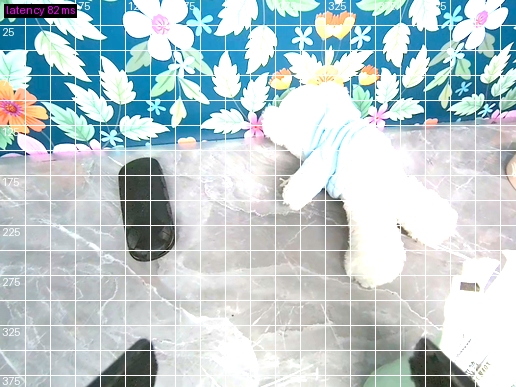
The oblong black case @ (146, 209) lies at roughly 37.8 centimeters from the camera.
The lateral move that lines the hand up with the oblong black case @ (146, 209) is 19.0 centimeters to the left.
